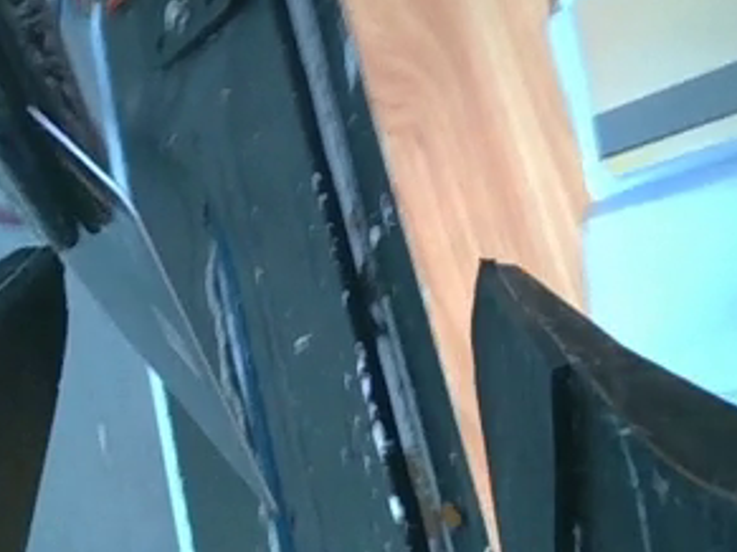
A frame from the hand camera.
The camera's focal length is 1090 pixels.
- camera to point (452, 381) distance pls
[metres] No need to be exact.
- Roughly 0.36 metres.
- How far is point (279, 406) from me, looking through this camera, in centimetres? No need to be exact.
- Roughly 42 centimetres from the viewpoint.
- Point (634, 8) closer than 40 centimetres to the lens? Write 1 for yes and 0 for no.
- 1
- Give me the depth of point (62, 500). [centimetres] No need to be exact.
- I'd estimate 54 centimetres.
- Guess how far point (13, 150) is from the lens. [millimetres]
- 147 millimetres.
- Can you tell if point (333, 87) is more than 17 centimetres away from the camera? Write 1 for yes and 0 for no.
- 1
